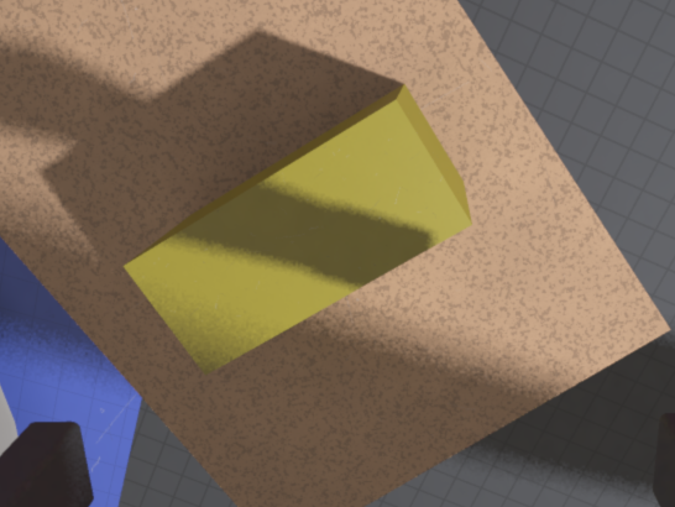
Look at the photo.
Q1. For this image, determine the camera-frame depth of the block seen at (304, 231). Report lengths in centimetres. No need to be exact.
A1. 16cm

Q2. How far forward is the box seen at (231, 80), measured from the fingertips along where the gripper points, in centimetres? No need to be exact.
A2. 10cm

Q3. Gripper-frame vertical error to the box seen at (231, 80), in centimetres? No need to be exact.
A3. up: 5cm

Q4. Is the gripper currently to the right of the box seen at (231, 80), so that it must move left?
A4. yes

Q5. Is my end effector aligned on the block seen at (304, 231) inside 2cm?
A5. no

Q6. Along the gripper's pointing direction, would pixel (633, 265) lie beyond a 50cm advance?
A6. no

